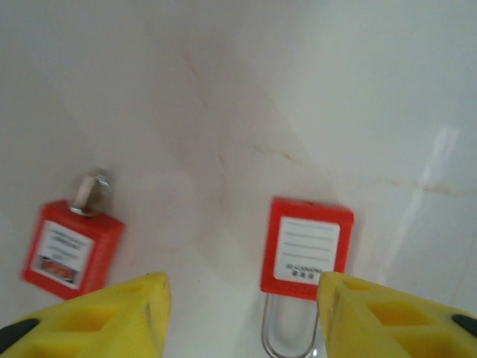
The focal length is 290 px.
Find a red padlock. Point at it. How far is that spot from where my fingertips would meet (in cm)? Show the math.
Where the fingertips would meet: pixel (243, 287), depth: about 9.4 cm
Red padlock: pixel (77, 238), depth: about 14.8 cm
Forward = object depth - fingertip depth = 14.8 - 9.4 = 5.4 cm
Right of the fingertips: about -8.4 cm
Down from the fingertips: about -0.4 cm
Distance = sqrt(forward^2 + right^2 + down^2) = sqrt(5.4^2 + (-8.4)^2 + (-0.4)^2) = 10.0 cm
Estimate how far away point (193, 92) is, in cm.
15.6
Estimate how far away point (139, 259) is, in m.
0.168
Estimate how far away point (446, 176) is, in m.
0.146
